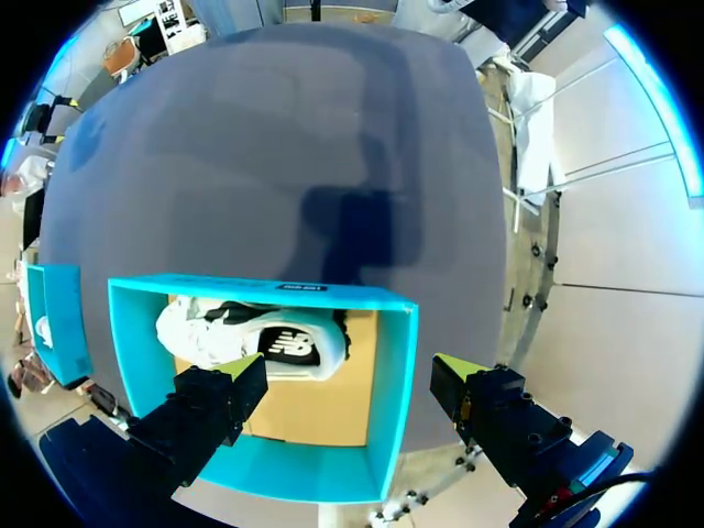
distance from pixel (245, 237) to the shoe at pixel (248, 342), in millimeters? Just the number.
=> 170
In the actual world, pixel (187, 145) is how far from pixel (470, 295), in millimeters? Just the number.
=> 577
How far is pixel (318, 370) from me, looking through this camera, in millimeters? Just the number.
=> 232
